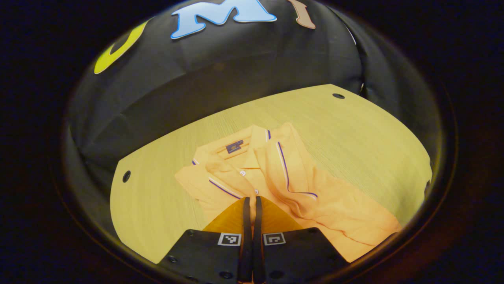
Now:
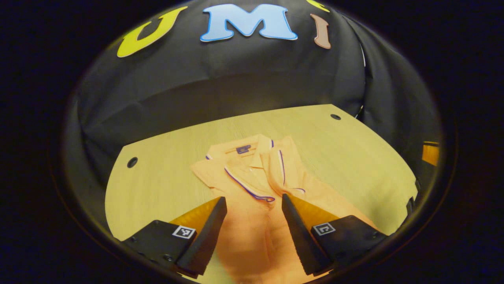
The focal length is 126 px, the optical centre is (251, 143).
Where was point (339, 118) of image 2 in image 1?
[343, 97]
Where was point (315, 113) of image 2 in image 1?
[315, 95]
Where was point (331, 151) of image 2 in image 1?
[342, 135]
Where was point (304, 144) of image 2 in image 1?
[309, 131]
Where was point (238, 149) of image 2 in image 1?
[228, 147]
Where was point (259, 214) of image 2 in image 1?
hidden
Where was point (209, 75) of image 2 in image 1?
[187, 70]
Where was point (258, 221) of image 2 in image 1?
hidden
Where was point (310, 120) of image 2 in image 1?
[311, 102]
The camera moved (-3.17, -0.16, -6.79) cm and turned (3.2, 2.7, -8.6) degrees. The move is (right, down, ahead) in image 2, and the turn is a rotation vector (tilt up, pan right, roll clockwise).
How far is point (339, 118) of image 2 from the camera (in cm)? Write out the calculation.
Match in image 1: (343, 97)
Lens distortion: too large to triangulate
Depth ~ 50.0 cm
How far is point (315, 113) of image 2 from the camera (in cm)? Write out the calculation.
Match in image 1: (315, 95)
Lens distortion: too large to triangulate
Depth ~ 53.6 cm
